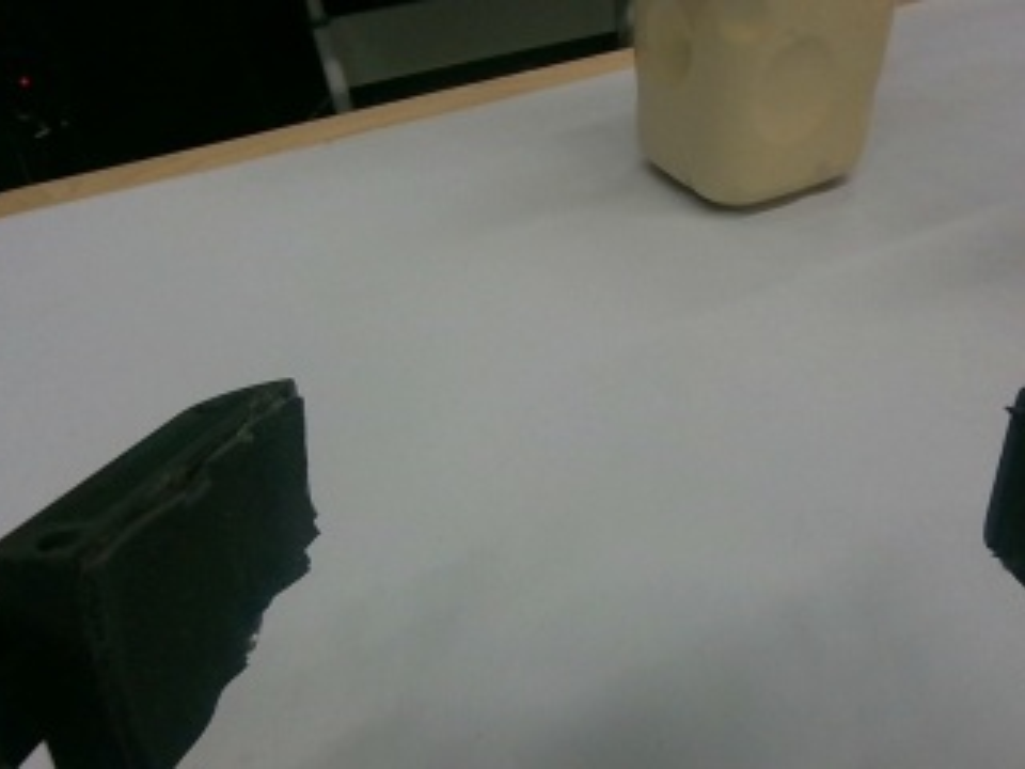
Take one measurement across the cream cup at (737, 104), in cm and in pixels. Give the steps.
Physical size ~ 9.6 cm
Endpoints: (639, 104), (872, 104)
Apparent size = 872 - 639 = 233 px
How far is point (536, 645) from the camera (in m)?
0.157
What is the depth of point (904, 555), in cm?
16.8
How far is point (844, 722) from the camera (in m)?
0.140
